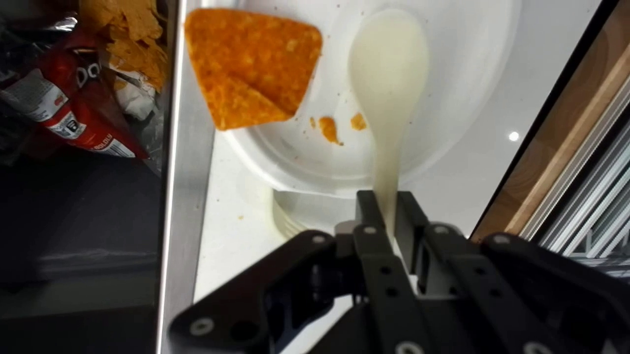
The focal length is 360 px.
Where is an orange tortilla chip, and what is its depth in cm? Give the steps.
Pixel: (256, 64)
Opposite edges: (194, 69), (314, 69)
Size in pixels = 314 - 194 = 120 px
Real size ≈ 4.8 cm
Depth = focal length · real size / size in pixels = 360 · 4.8 / 120 = 14.4 cm
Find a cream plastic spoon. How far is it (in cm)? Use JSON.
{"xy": [389, 83], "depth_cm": 16.8}
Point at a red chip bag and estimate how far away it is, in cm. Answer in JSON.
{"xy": [94, 99], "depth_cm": 39.0}
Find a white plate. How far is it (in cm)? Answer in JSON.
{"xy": [457, 128], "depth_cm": 21.1}
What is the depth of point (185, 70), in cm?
14.5
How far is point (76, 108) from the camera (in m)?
0.356
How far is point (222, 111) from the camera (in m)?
0.145
